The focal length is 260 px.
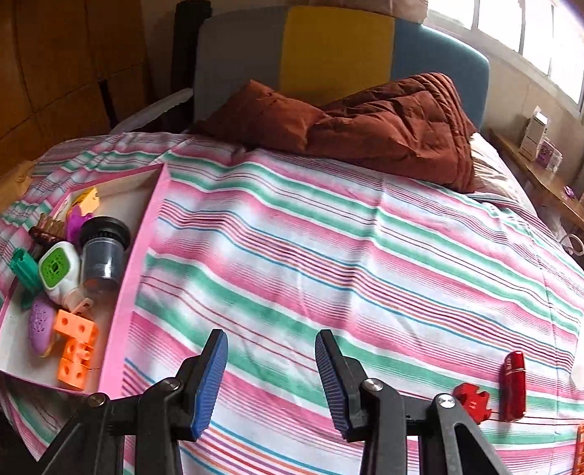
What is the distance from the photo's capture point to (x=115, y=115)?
945 millimetres

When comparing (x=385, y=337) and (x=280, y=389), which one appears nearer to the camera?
(x=280, y=389)

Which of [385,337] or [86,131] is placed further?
[86,131]

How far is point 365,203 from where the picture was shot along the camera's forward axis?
1.040ft

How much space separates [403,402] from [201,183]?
334 mm

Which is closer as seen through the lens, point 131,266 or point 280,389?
point 280,389

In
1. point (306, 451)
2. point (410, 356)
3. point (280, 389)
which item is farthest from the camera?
point (410, 356)

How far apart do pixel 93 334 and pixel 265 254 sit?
0.177m

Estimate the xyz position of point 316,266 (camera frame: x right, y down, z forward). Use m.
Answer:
(0.023, 0.028, 0.239)

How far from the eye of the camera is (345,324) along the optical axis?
195mm

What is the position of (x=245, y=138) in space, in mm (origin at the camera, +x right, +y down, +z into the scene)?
(-72, -162, 388)

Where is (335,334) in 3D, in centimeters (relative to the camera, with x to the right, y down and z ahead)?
(3.5, 7.6, 18.9)

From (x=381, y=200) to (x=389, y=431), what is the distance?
304 millimetres

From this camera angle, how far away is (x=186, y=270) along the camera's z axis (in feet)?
0.690

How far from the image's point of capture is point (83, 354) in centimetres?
13.5

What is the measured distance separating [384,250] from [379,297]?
0.203 ft

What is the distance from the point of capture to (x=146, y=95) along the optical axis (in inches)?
43.37

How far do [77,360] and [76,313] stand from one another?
0.054 m

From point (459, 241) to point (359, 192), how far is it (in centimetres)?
15.3

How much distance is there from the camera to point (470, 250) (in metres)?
0.279

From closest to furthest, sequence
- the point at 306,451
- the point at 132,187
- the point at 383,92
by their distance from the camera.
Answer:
the point at 306,451
the point at 132,187
the point at 383,92

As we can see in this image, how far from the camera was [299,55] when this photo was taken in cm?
71.8

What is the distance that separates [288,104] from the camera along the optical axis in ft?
1.173
